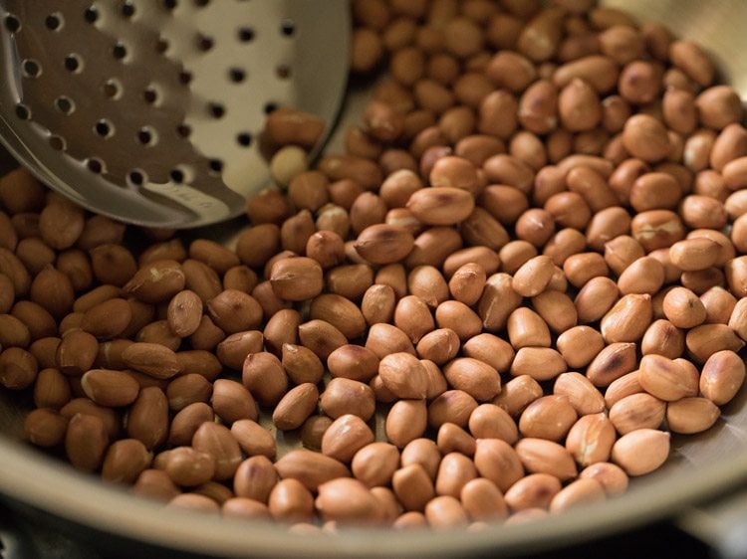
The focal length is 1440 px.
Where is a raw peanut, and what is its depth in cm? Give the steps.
Position in the image: (310, 468)
Endpoints: (275, 465), (350, 473)
Size in the image = √((350 - 275)² + (473 - 465)²) = 75 px
Real size ≈ 1.5 cm
Depth = focal length × real size / size in the image = 1440 × 1.5 / 75 = 28.8 cm
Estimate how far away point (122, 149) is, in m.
0.33
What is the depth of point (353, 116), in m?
0.37
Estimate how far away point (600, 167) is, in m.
0.34
